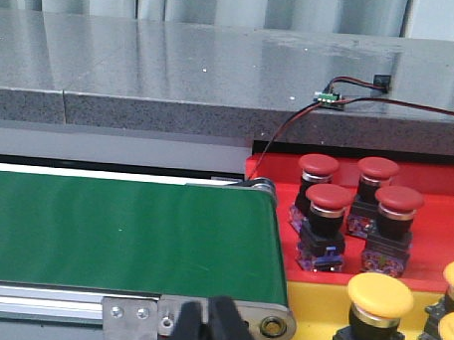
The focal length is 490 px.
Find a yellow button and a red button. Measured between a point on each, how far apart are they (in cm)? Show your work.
Yellow button: pixel (379, 294), depth ≈ 28.9 cm
Red button: pixel (327, 196), depth ≈ 39.7 cm
Offset in the image plane ≈ 6.0 cm
Depth offset = 39.7 − 28.9 = 10.8 cm
Total distance = √(offset in the image plane² + depth offset²) = √(6.0² + 10.8²) = 12.4 cm
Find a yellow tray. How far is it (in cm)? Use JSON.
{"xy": [320, 305], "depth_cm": 37.5}
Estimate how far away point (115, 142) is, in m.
0.591
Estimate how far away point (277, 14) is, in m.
1.151
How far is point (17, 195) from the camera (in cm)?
39.0
